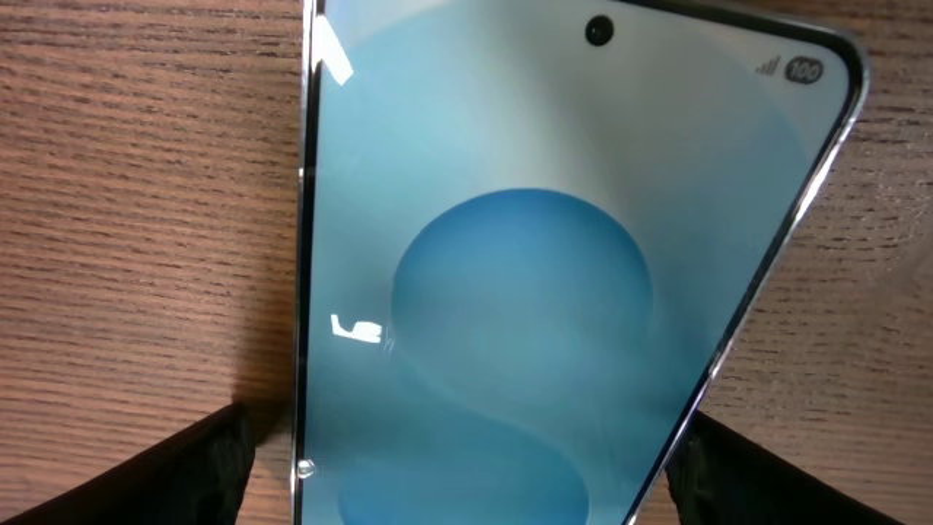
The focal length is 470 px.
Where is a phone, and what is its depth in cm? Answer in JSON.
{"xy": [572, 150], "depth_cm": 6.8}
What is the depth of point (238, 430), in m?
0.089
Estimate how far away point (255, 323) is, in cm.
8.6
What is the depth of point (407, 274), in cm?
7.5
